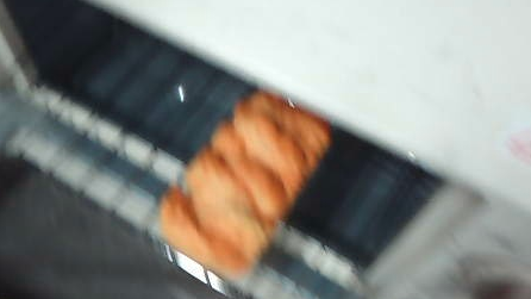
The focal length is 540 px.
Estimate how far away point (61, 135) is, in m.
0.406
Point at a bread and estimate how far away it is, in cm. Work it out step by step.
Pixel: (243, 184)
Opposite edges: (197, 152), (290, 209)
Apparent size = sqrt((290 - 197)^2 + (209 - 152)^2) = 109 px
True size: about 5.5 cm
Depth = focal length * true size / apparent size = 540 * 5.5 / 109 = 27.2 cm
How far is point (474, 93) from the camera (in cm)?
17.8
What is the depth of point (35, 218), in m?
0.378
